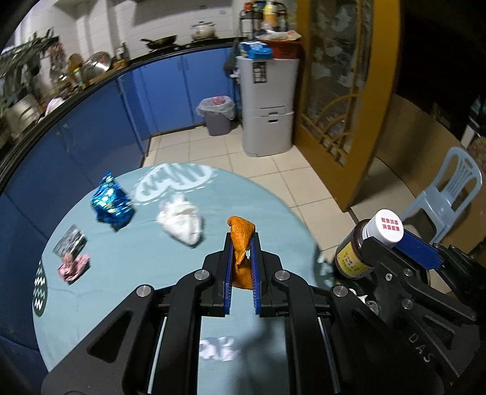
Straight-line distance, the white bag near (178, 215) to the blue foil wrapper near (114, 209): 123 mm.
Side to side, the width of the white bag near (178, 215) is about 52 mm.
By my estimate, the white bag near (178, 215) is 247 mm from the camera.
Seen from the camera, the blue foil wrapper lies at a depth of 256 mm.
